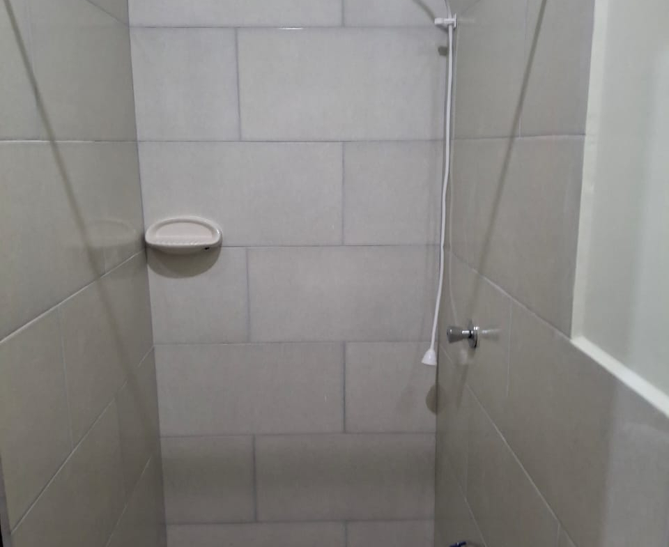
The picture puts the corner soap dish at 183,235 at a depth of 2.2 meters.
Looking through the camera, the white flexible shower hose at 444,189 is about 2.2 meters away.
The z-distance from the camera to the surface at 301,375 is 2.3 meters.
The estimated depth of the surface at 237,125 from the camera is 2.2 meters.
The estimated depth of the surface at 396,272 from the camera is 2.3 meters.
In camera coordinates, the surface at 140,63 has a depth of 2.2 meters.
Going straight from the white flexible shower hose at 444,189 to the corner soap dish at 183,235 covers 0.7 meters.
